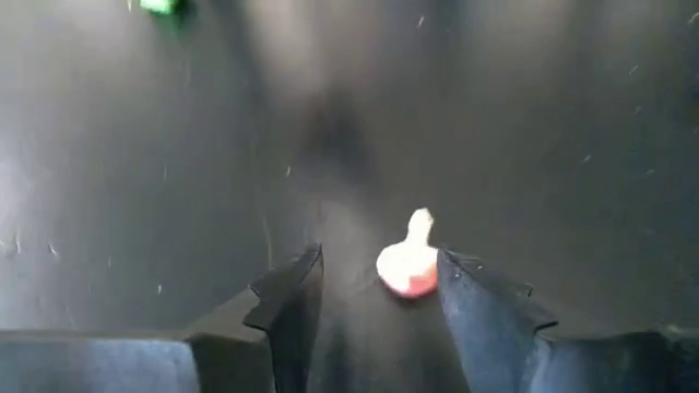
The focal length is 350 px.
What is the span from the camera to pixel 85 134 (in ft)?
0.656

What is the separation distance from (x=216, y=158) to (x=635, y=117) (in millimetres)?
221

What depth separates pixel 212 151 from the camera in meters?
0.190

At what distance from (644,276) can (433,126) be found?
0.378 feet

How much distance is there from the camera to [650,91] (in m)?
0.190

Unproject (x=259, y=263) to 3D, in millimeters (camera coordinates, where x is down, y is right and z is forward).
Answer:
(29, -42, 160)

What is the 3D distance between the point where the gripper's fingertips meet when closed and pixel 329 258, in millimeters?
54

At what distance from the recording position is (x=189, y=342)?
0.034 m

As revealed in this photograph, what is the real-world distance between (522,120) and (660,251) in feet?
0.279

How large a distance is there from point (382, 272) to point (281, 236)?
51 mm

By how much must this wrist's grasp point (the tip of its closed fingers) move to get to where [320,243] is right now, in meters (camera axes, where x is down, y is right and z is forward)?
(0.001, -0.024, 0.053)

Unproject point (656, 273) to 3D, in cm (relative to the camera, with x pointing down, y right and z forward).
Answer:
(3.1, 12.9, 14.8)

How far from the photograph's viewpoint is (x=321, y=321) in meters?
0.147

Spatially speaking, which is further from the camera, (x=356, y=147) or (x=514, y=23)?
(x=514, y=23)

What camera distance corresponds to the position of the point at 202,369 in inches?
1.39

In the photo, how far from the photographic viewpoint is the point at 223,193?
17.7 cm

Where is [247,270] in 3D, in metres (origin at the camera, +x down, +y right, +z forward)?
(0.032, -0.047, 0.159)

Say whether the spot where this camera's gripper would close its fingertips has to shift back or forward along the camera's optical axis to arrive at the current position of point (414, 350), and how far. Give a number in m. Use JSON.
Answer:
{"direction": "forward", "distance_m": 0.030}

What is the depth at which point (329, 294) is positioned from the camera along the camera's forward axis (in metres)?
0.152

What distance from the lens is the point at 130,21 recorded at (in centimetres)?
24.2

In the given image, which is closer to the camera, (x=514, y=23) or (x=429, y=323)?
(x=429, y=323)

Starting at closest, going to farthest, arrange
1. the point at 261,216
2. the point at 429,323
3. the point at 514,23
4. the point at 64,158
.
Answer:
the point at 429,323 → the point at 261,216 → the point at 64,158 → the point at 514,23

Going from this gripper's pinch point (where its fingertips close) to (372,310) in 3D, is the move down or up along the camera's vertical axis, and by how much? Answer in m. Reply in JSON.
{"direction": "down", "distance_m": 0.027}

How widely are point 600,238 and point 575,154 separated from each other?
0.146ft

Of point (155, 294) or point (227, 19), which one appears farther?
point (227, 19)

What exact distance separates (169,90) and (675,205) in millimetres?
272

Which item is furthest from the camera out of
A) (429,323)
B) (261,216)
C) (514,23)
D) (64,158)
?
(514,23)
